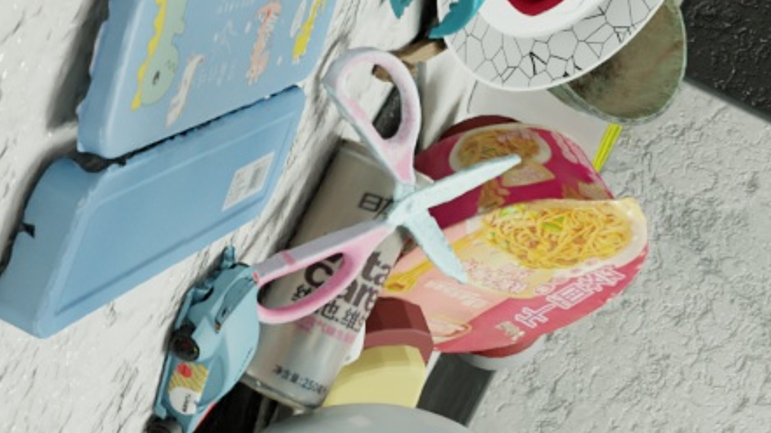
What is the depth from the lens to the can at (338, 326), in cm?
82.5
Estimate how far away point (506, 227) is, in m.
0.98
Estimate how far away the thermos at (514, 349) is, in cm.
118.1
